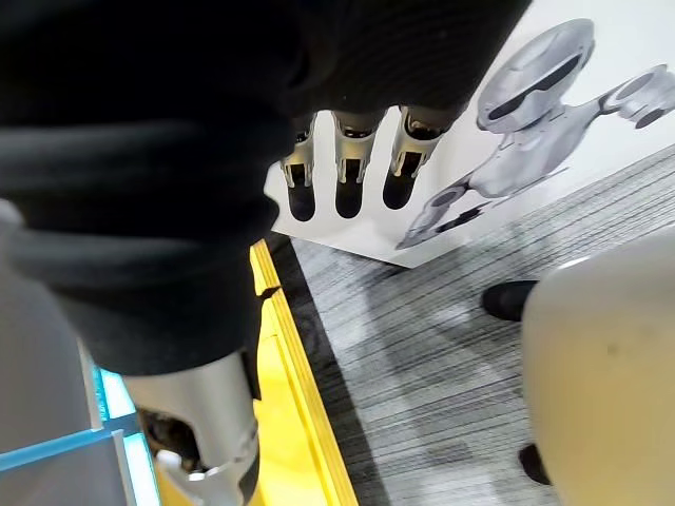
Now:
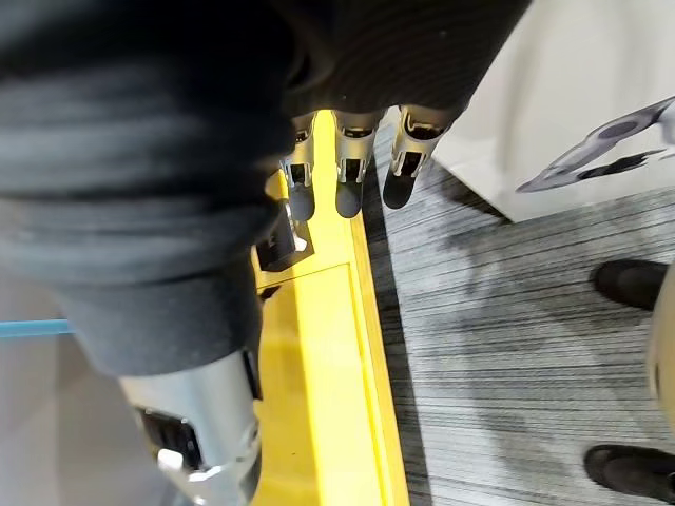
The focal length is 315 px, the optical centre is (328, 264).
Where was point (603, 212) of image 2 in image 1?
[475, 248]
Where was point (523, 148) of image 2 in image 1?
[379, 224]
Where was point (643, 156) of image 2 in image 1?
[477, 209]
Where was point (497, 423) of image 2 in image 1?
[445, 455]
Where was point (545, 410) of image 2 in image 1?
[481, 431]
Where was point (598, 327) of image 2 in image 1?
[499, 344]
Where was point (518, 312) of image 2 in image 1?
[434, 345]
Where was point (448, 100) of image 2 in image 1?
on the gripper
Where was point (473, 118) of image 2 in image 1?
[325, 216]
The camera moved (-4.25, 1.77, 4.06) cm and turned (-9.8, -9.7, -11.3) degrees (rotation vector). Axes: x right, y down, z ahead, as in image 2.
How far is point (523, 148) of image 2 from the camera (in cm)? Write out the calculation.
Same point in image 1: (379, 224)
Lens distortion: small
Corrected for the turn = (379, 224) rotated by (9.8, 9.7, 11.3) degrees = (452, 182)
Shift in x = 452 - 523 = -71 px
Pixels from centre = 452 - 328 = 124 px
Depth = (focal length · move right - pixels from centre · move ahead) / shift = (315 · (-4.25) - 124 · 4.06) / (-71) = (-1338.75 - 503.44) / (-71) = -1842.19 / (-71) = 25.9 cm
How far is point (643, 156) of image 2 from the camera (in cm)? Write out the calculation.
Same point in image 1: (477, 209)
Lens distortion: too large to triangulate
Depth by eye ≈ 29.1 cm
